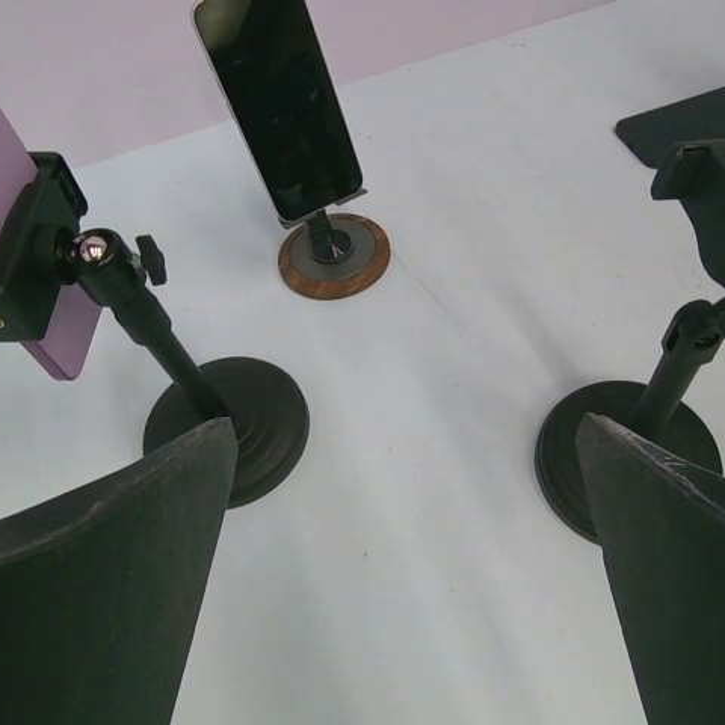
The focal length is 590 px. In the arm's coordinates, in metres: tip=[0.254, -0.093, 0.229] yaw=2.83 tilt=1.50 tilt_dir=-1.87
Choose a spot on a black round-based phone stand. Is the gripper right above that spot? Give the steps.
Black round-based phone stand: at (265, 401)
Where the gripper would land: (448, 626)
Error right in the picture ~ -0.119 m
Error up in the picture ~ 0.142 m
Picture right, in the arm's axes = (cos(yaw), sin(yaw)) = (cos(2.83), sin(2.83)) = (-0.952, 0.307)
Picture up, in the arm's axes = (-sin(yaw), cos(yaw)) = (-0.307, -0.952)
Move = error right * picture right + error up * picture up = -0.119 * (-0.952, 0.307) + 0.142 * (-0.307, -0.952) = (0.070, -0.172) m
New position = tip + move = (0.254, -0.093) + (0.070, -0.172) = (0.324, -0.265) m
Distance to move = sqrt(0.070**2 + (-0.172)**2) = 0.186 m
Lined up (within 0.02 m)? 0.186 >= 0.02, so no
